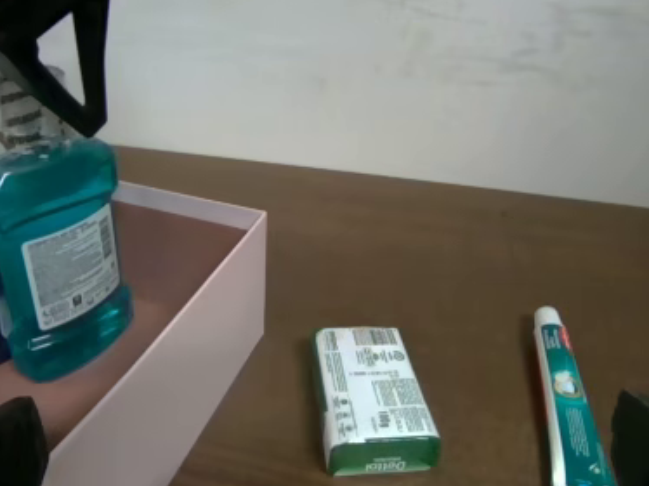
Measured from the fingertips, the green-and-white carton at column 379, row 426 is 0.20 m away.
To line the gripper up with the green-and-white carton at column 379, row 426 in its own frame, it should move 0.03 m right and 0.14 m down.
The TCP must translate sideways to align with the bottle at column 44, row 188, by 0.14 m left.
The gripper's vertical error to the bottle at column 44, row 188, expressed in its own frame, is 0.03 m down.
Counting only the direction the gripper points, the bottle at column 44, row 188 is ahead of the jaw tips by 0.19 m.
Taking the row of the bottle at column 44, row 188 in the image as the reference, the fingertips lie below it.
